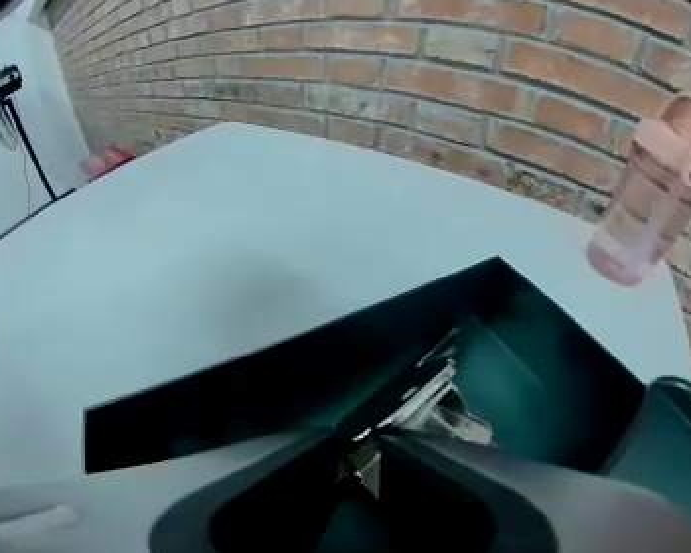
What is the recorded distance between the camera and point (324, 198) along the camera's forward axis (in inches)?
13.93

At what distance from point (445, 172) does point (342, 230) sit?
20.2 cm

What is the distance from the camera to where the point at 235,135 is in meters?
0.529

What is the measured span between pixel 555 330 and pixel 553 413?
2.25 inches

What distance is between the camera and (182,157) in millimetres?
466

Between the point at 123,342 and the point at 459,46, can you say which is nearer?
the point at 123,342

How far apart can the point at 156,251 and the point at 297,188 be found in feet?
0.594

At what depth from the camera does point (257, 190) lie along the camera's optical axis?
14.55 inches

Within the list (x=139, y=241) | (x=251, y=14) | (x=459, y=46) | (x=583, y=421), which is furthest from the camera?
(x=251, y=14)

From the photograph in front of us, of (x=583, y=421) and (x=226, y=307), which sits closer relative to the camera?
(x=583, y=421)

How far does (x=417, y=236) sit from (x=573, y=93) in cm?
32.2

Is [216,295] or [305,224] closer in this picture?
[216,295]

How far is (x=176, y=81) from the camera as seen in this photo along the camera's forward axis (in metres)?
0.790

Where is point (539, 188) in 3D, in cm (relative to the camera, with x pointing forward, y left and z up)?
(42.5, -31.6, 14.5)

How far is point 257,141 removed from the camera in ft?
1.645

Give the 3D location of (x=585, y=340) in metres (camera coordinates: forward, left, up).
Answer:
(0.144, -0.140, -0.037)

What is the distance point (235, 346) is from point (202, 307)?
52 mm

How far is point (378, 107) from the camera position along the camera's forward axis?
51.0 centimetres

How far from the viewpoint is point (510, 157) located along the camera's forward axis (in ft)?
1.398

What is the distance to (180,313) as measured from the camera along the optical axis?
23.1 cm

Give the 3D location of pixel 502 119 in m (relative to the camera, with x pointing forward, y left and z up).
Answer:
(0.399, -0.240, 0.244)

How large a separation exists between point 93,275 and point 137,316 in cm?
9.9

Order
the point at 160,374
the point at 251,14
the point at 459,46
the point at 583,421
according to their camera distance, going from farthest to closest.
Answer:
the point at 251,14 > the point at 459,46 > the point at 160,374 > the point at 583,421
